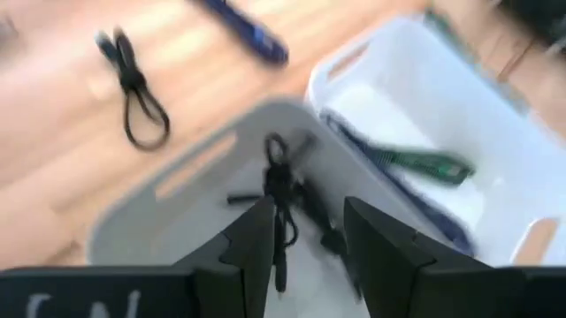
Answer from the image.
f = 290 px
The gap from the gripper tips to the black strap at pixel column 118, row 51 is around 22.1 cm.
